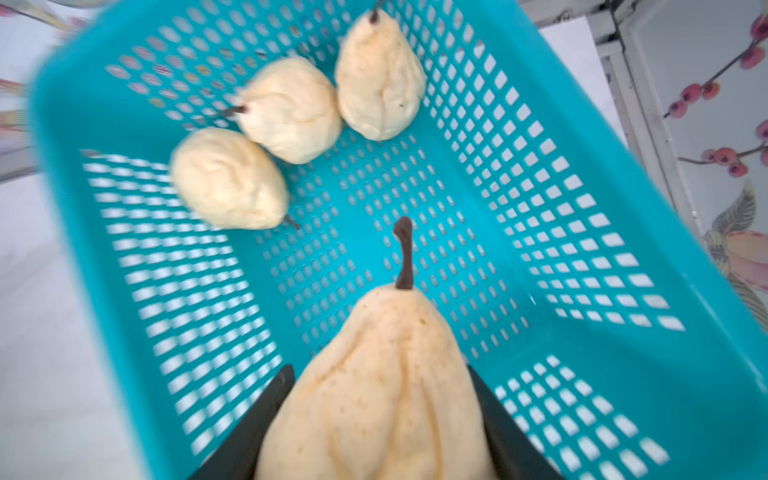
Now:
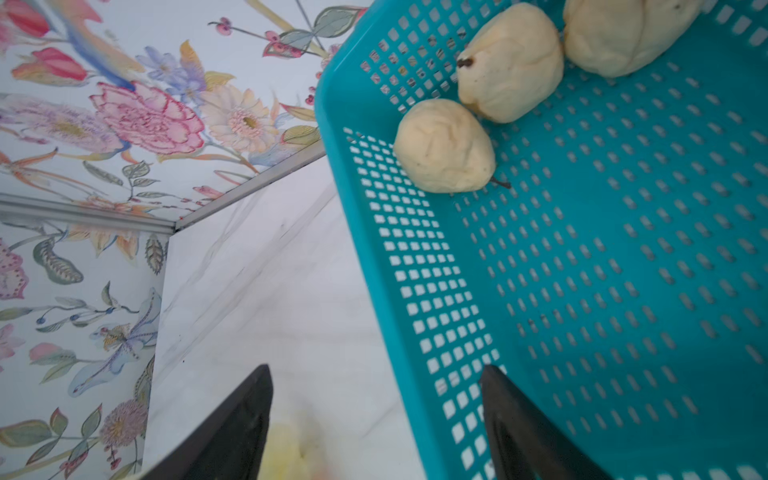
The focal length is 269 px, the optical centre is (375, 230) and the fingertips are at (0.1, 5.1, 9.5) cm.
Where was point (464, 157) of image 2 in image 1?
[252, 199]
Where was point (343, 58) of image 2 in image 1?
[71, 58]
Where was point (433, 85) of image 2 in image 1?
[223, 108]
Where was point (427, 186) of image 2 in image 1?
[218, 223]
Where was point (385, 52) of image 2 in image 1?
[146, 61]
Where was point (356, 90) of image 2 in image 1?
[107, 98]
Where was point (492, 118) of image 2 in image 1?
[283, 159]
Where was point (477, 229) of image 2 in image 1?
[277, 263]
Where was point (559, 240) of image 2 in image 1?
[343, 272]
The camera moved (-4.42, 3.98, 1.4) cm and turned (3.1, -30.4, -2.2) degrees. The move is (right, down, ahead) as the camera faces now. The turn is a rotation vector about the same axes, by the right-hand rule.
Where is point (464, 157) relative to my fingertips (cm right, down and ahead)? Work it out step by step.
Match in image 1: (252, 199)
Lens distortion: small
Corrected for the turn = (252, 199) rotated by (-3.1, 30.4, 2.2) degrees = (404, 214)
Parallax in x = 404 - 464 = -60 px
Pixels from centre = 404 - 375 = 29 px
Depth = (focal length * move right - pixels from centre * move ahead) / parallax = (269 * (-4.42) - 29 * 1.4) / (-60) = (-1188.98 - 40.6) / (-60) = -1229.58 / (-60) = 20.5 cm
Right of the camera ≈ 6.8 cm
Down from the camera ≈ -5.2 cm
From the fingertips = (right, down, depth) - fingertips = (6.8, -5.2, 20.5) - (0.1, 5.1, 9.5) = (6.7, -10.3, 11.0) cm
Between the fingers? no
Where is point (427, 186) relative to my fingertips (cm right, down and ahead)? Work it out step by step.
Match in image 1: (218, 223)
Lens distortion: small
Corrected for the turn = (218, 223) rotated by (-3.1, 30.4, 2.2) degrees = (376, 235)
Parallax in x = 376 - 427 = -51 px
Pixels from centre = 376 - 375 = 1 px
Depth = (focal length * move right - pixels from centre * move ahead) / parallax = (269 * (-4.42) - 1 * 1.4) / (-51) = (-1188.98 - 1.4) / (-51) = -1190.38 / (-51) = 23.3 cm
Right of the camera ≈ 4.6 cm
Down from the camera ≈ -3.5 cm
From the fingertips = (right, down, depth) - fingertips = (4.6, -3.5, 23.3) - (0.1, 5.1, 9.5) = (4.5, -8.6, 13.8) cm
Between the fingers? no
